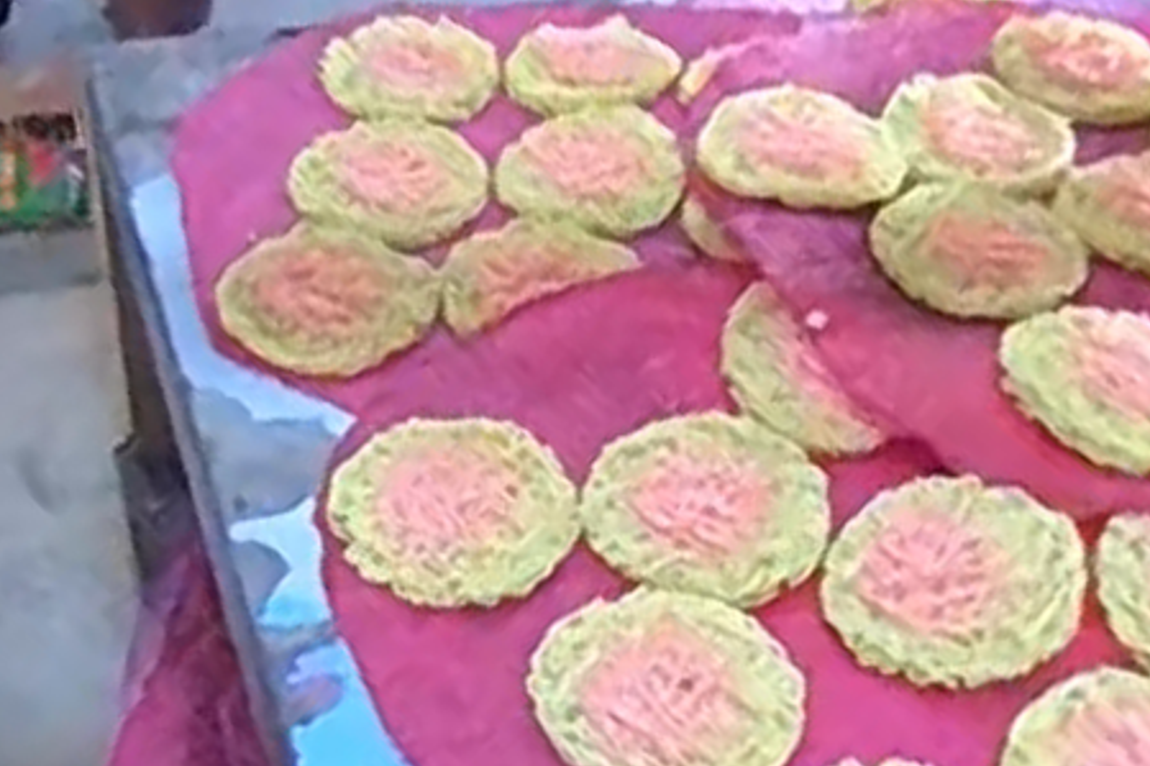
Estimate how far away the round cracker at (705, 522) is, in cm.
59.3
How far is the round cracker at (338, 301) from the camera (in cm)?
66.8
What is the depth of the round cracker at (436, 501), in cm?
58.7
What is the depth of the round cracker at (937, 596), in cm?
56.2
